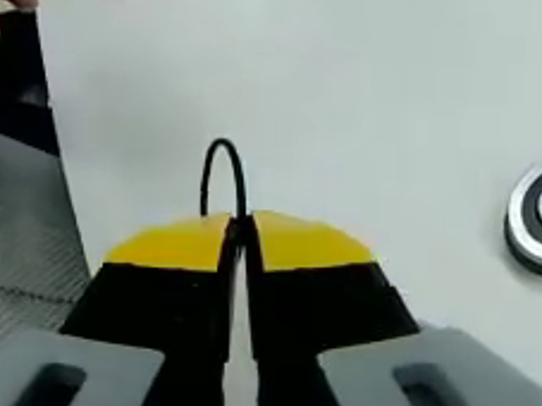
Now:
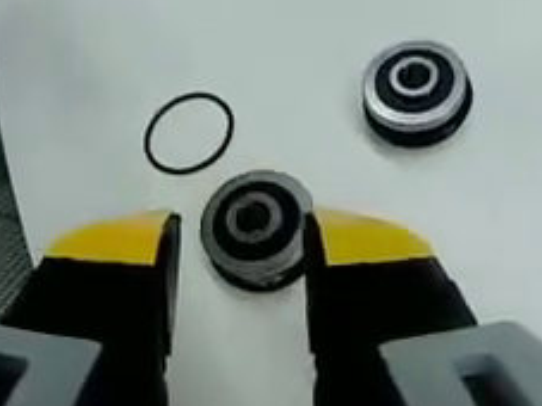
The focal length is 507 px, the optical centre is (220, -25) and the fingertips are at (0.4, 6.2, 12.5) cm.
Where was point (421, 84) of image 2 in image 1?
out of view
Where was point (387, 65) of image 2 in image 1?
[535, 191]
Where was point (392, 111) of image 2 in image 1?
[540, 244]
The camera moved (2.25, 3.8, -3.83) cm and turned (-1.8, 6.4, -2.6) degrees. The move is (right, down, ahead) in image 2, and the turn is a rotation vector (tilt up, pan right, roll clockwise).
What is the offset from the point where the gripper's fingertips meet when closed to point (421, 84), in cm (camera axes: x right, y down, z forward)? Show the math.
Same point in image 1: out of view, so can't triangulate
Depth by eye: about 17.8 cm
Right of the camera: about 7.6 cm
Down from the camera: about 4.2 cm
Offset = (right, down, depth) - fingertips = (7.6, 4.2, 17.8) - (0.4, 6.2, 12.5) = (7.2, -2.0, 5.3) cm
Between the fingers? no
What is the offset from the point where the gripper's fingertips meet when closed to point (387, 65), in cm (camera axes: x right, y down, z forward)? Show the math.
Same point in image 1: (535, 191)
Lens distortion: too large to triangulate
Depth by eye: about 19.0 cm
Right of the camera: about 6.6 cm
Down from the camera: about 3.6 cm
Offset = (right, down, depth) - fingertips = (6.6, 3.6, 19.0) - (0.4, 6.2, 12.5) = (6.2, -2.6, 6.5) cm
Between the fingers? no
